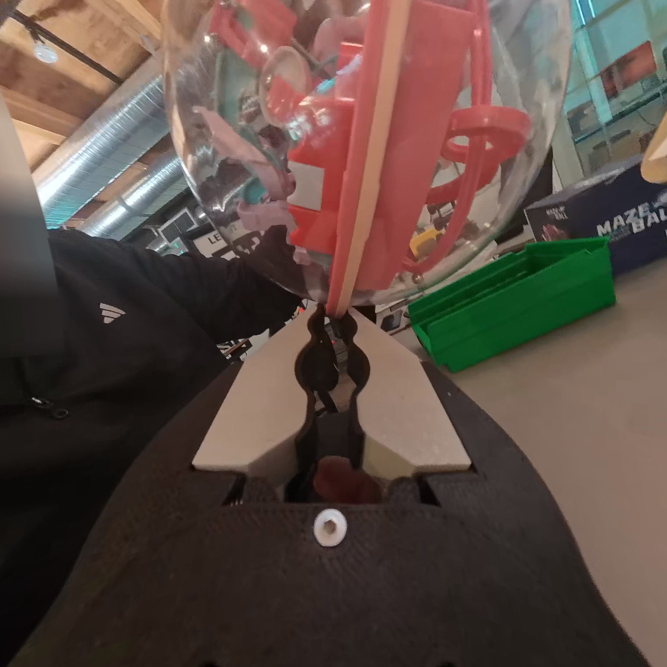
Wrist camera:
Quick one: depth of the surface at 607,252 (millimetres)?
roughly 405 millimetres
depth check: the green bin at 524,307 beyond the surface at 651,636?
yep
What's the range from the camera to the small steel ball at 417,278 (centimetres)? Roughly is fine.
roughly 11 centimetres
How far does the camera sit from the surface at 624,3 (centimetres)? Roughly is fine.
roughly 354 centimetres
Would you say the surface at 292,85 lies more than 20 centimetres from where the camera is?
nope
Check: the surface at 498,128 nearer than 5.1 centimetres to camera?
nope
